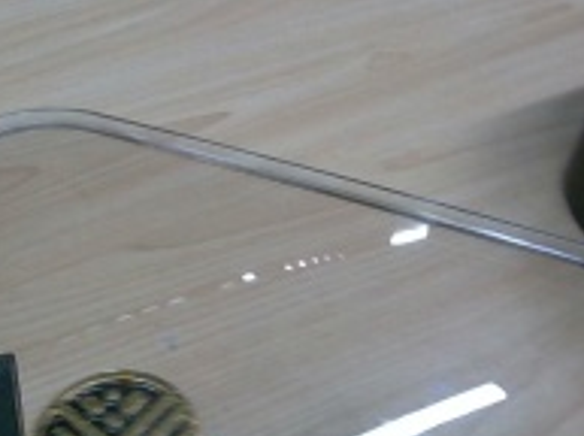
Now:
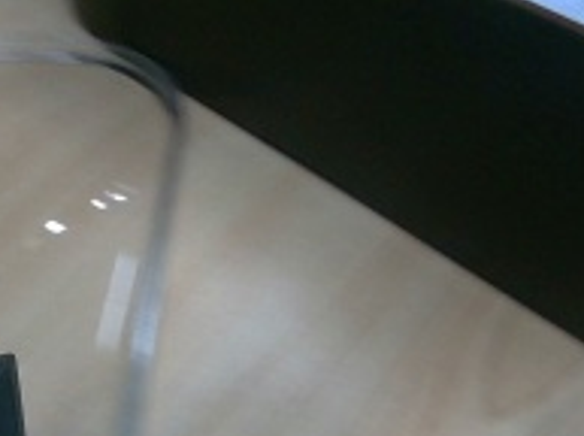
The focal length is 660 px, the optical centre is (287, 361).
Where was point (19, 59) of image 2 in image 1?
[525, 249]
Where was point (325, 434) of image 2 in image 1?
out of view
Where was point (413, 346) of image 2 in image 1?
out of view
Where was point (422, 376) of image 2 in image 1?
out of view
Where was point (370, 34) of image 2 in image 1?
out of view
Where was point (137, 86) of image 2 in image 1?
out of view
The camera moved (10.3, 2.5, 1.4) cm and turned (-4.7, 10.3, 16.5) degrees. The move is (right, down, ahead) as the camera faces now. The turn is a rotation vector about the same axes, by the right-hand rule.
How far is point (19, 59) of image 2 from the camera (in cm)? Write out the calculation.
In image 1: (525, 249)
Lens distortion: small
Without the rotation = (525, 249) rotated by (4.7, -10.3, -16.5) degrees = (355, 154)
Shift in x = 355 − 19 = 336 px
Pixels from centre = 355 − 287 = 68 px
Depth = (focal length × move right − pixels from centre × move ahead) / shift = (660 × 10.3 − 68 × 1.4) / 336 = (6798 − 95.2) / 336 = 6702.8 / 336 = 19.9 cm
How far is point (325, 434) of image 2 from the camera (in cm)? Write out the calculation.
In image 1: out of view, so can't triangulate
Depth ≈ 13.6 cm
